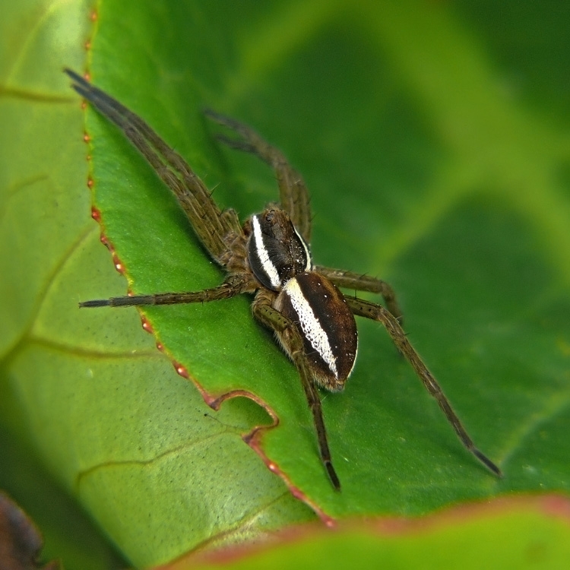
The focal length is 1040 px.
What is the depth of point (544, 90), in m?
0.087
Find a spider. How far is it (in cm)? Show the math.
Pixel: (274, 270)
Endpoints: (68, 69), (496, 473)
Span in pixels = sqrt((496 - 68)**2 + (473 - 69)**2) = 589 px
Actual span ~ 3.9 cm
Distance from the camera = focal length * actual span / span in pixels = 1040 * 3.9 / 589 = 6.9 cm
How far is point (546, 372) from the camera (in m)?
0.072
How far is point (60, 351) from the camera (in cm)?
6.5
